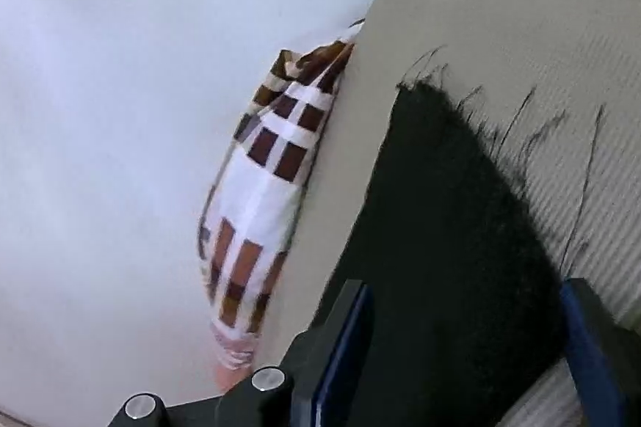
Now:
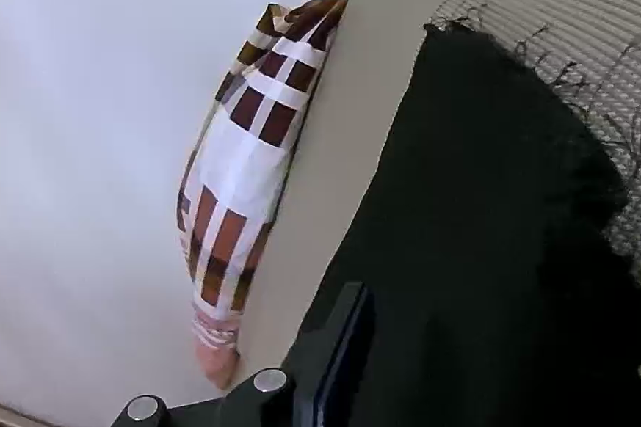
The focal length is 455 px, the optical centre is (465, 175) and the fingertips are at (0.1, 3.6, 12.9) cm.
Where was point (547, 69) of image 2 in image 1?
[475, 124]
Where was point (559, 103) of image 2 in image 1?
[482, 153]
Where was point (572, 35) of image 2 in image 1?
[497, 94]
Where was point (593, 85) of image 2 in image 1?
[508, 138]
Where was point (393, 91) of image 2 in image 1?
[377, 137]
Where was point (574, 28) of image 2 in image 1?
[500, 88]
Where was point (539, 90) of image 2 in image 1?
[469, 142]
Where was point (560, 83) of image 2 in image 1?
[484, 136]
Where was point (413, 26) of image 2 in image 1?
[392, 85]
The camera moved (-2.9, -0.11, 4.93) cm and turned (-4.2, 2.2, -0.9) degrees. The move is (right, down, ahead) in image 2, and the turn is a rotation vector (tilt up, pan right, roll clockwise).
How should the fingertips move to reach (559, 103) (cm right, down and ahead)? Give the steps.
Match in image 1: (482, 153)
Lens distortion: small
Corrected for the turn = (482, 153) rotated by (4.2, -2.2, 0.9) degrees = (465, 120)
Shift in x = 465 − 559 = -94 px
Pixels from centre = 465 − 465 = 0 px
Depth = (focal length × move right − pixels from centre × move ahead) ÷ shift = (455 × (-2.9) − 0 × 4.93) ÷ (-94) = (-1319.5 − 0) ÷ (-94) = -1319.5 ÷ (-94) = 14.0 cm
Right of the camera = (x − centre x) × depth ÷ focal length = (559 − 465) × 14.0 ÷ 455 = 2.9 cm
Down from the camera = (y − centre y) × depth ÷ focal length = (103 − 175) × 14.0 ÷ 455 = -2.2 cm
From the fingertips = (right, down, depth) − fingertips = (2.9, -2.2, 14.0) − (0.1, 3.6, 12.9) = (2.8, -5.8, 1.1) cm
Would closing now pinch that exact spot? no
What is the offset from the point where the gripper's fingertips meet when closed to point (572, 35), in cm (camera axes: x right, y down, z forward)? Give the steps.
Match in image 1: (497, 94)
Lens distortion: small
Corrected for the turn = (497, 94) rotated by (4.2, -2.2, 0.9) degrees = (481, 60)
Shift in x = 481 − 572 = -91 px
Pixels from centre = 481 − 465 = 16 px
Depth = (focal length × move right − pixels from centre × move ahead) ÷ shift = (455 × (-2.9) − 16 × 4.93) ÷ (-91) = (-1319.5 − 78.88) ÷ (-91) = -1398.38 ÷ (-91) = 15.4 cm
Right of the camera ≈ 3.8 cm
Down from the camera ≈ -5.0 cm
From the fingertips = (right, down, depth) − fingertips = (3.8, -5.0, 15.4) − (0.1, 3.6, 12.9) = (3.7, -8.6, 2.5) cm
Would closing now pinch that exact spot? no
